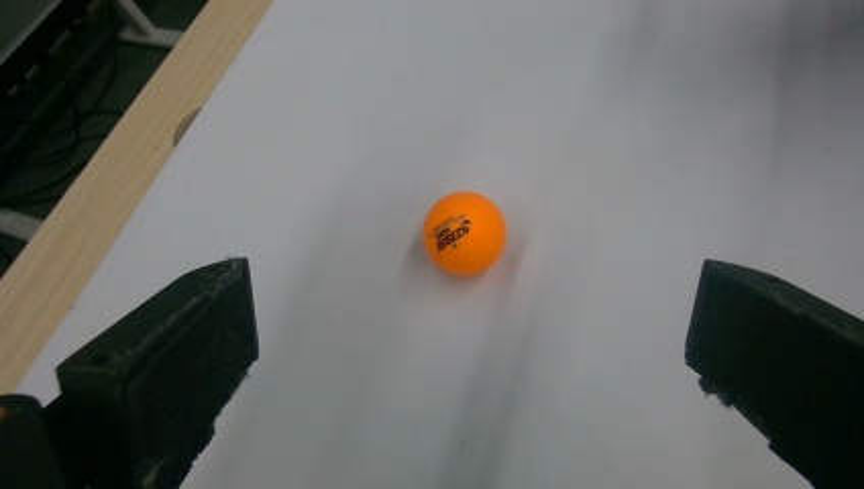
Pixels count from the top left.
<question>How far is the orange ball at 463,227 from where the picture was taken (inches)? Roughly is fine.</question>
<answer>About 8 inches</answer>
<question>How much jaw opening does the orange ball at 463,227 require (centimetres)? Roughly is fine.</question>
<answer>About 4 centimetres</answer>
